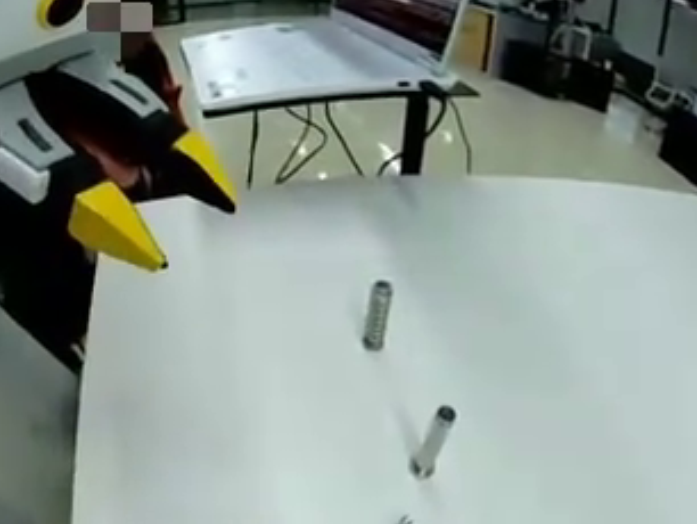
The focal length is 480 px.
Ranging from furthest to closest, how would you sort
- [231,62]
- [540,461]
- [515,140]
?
[515,140] → [231,62] → [540,461]

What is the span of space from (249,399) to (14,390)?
162mm

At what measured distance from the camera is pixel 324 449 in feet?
0.94

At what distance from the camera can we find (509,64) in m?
4.57

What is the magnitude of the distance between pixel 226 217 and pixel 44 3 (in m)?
0.34

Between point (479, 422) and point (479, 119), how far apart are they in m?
3.45

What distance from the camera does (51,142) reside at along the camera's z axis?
0.626ft

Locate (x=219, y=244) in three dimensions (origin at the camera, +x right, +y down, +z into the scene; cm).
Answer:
(-12.4, -1.8, 46.0)

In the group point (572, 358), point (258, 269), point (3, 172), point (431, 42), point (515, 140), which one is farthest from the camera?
point (515, 140)

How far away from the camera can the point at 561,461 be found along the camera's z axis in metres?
0.30

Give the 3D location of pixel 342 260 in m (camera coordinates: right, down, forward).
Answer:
(-0.005, -0.001, 0.452)

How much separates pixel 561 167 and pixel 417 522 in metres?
3.09

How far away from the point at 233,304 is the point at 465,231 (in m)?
0.27

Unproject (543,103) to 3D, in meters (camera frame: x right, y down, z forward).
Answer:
(1.922, -1.589, 4.256)

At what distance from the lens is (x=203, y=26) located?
492.9 centimetres

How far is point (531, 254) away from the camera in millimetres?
507

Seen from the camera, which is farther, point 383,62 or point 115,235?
point 383,62

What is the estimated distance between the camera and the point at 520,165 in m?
2.81

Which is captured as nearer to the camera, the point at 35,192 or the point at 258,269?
the point at 35,192

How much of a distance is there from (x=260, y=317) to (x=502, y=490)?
22.5 cm

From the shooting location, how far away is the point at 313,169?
7.973 ft

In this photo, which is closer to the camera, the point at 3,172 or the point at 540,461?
the point at 3,172

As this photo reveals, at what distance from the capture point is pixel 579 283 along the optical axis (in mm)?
476
